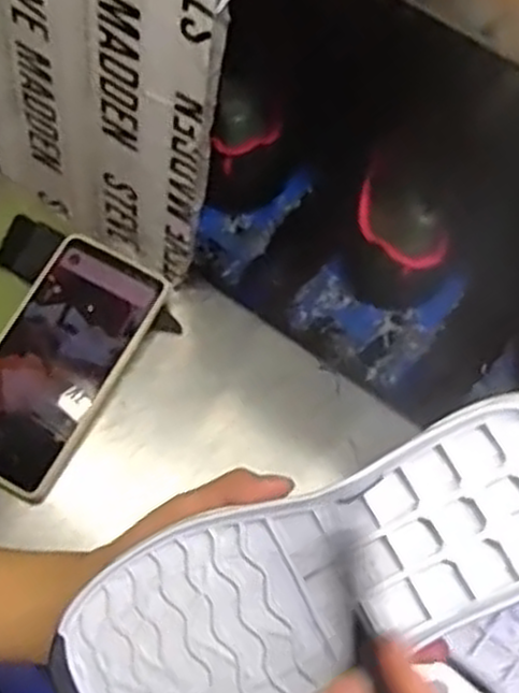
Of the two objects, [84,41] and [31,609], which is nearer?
[31,609]

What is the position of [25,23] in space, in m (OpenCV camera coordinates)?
(-0.129, -0.177, 0.458)

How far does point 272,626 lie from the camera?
350 millimetres

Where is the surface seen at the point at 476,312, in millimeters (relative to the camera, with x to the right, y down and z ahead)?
(152, -23, 600)

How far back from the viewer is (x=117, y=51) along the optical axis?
42.8 cm

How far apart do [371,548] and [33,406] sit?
0.256 meters

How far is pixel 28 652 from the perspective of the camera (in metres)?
0.381

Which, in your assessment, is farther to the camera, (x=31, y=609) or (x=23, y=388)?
(x=23, y=388)

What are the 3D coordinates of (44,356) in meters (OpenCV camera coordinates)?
(-0.138, 0.006, 0.525)

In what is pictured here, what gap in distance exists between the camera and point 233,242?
62.8cm

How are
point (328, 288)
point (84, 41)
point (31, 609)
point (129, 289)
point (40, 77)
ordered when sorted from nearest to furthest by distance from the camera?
point (31, 609) < point (84, 41) < point (40, 77) < point (129, 289) < point (328, 288)

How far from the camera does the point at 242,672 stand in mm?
349

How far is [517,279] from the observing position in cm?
58.7

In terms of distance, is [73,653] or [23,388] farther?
[23,388]

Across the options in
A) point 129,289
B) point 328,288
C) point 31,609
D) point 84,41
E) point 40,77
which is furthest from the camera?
point 328,288

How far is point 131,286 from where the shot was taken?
1.790 ft

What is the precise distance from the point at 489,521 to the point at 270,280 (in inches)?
20.74

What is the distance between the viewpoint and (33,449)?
0.502 meters

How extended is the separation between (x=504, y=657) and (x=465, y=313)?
23.9 cm

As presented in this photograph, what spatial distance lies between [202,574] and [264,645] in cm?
4.1

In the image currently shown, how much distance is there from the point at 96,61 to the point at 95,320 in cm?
16.4

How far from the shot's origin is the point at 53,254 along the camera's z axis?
1.795 feet

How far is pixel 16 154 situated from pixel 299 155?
0.209m
